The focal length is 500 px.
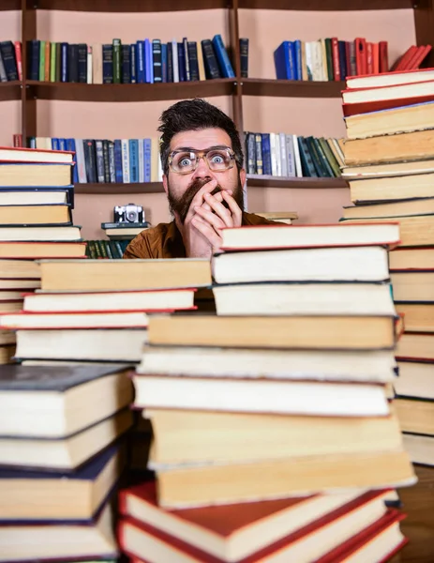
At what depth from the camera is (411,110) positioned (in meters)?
0.77

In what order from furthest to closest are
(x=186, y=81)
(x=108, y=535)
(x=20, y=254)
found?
1. (x=186, y=81)
2. (x=20, y=254)
3. (x=108, y=535)

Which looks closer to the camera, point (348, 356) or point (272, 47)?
point (348, 356)

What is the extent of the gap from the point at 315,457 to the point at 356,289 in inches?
6.6

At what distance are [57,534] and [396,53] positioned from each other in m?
3.04

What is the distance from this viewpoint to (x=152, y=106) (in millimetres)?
2744

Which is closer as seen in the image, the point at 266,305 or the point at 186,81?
the point at 266,305

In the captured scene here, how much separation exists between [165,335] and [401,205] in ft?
1.52

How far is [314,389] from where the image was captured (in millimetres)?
443

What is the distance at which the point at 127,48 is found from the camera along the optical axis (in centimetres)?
252

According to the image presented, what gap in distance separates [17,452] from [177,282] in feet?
0.84

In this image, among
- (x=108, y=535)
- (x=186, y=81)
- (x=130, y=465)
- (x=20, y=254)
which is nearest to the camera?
(x=108, y=535)

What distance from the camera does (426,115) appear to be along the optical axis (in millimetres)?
769

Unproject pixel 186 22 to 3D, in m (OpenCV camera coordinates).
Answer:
(-0.17, -1.44, 2.79)

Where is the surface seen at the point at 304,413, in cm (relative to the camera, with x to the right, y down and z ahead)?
(8, 12, 44)

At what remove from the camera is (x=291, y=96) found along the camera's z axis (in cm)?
279

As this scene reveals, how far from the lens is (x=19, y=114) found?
2693 millimetres

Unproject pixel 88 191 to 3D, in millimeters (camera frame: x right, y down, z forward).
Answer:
(-682, -475, 2648)

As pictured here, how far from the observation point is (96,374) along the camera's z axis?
489mm

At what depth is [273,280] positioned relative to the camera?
0.51 m

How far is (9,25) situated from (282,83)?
1.52 m

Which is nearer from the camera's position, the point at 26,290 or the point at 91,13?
the point at 26,290

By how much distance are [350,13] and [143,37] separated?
117 centimetres
